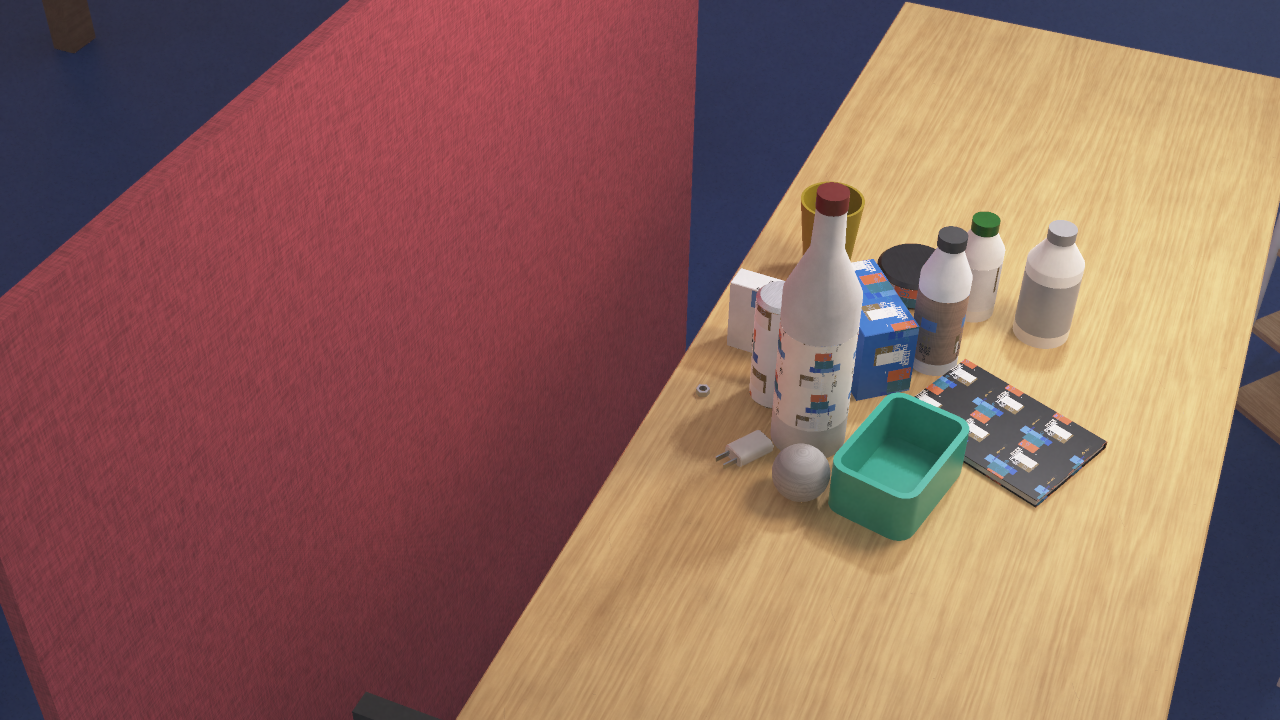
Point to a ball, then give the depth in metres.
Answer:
(801, 472), 1.535 metres

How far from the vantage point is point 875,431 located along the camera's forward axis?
1.598 m

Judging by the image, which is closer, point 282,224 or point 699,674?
point 699,674

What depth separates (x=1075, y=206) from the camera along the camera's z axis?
1956mm

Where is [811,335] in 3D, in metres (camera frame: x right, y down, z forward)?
(0.161, -0.023, 1.512)

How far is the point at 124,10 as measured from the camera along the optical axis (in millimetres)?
4091

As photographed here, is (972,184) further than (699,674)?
Yes

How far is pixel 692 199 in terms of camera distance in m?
3.485

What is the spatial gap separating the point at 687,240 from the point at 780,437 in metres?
1.201

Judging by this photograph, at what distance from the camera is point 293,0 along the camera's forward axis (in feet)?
13.579

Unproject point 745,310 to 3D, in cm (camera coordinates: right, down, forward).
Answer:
(11.2, -5.3, 170.9)

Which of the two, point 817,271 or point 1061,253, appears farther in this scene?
point 1061,253

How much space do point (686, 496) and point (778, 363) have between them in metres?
0.158

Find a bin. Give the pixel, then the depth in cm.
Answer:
(898, 466), 160.8 cm

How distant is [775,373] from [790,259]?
12.04 inches

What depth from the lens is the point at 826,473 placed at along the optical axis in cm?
154.7

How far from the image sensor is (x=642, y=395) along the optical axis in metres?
2.779

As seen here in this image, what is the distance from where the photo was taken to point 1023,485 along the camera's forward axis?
158.0 cm

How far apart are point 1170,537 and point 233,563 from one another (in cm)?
91.8
